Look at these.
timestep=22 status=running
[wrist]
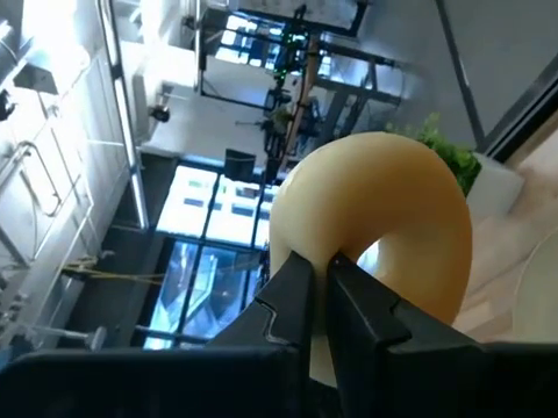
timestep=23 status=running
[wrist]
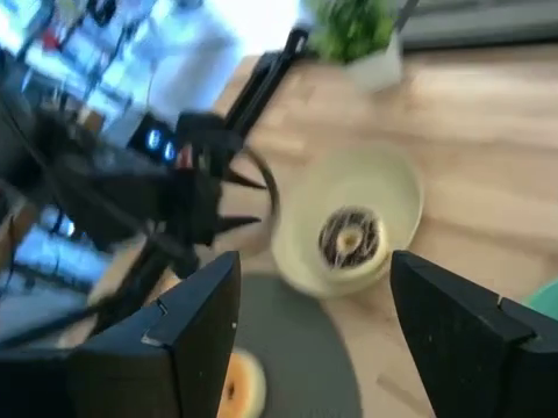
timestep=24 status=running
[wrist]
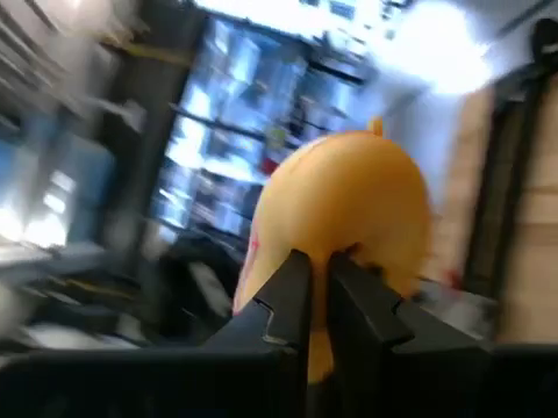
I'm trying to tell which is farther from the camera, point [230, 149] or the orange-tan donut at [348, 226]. Point [230, 149]
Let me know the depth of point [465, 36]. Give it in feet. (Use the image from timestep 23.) 1.5 ft
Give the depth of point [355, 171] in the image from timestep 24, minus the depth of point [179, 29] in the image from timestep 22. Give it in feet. -16.0 ft
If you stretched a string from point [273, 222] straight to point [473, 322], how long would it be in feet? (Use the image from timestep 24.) 1.3 ft
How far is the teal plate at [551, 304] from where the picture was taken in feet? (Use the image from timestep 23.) 0.9 ft
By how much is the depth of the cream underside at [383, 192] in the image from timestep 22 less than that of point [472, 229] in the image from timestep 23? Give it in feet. 0.8 ft
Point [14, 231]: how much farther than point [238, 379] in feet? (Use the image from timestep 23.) 3.0 ft
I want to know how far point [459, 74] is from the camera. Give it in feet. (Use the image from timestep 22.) 7.6 ft
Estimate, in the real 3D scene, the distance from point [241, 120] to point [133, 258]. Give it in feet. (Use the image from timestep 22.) 7.1 ft
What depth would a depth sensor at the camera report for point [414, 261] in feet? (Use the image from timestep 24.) 0.4 ft
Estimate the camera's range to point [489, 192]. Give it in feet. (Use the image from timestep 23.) 1.2 ft
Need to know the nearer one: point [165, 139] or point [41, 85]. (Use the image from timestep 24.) Point [41, 85]
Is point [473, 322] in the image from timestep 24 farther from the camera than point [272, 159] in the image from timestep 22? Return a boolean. False
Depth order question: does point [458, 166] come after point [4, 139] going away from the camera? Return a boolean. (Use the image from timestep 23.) True
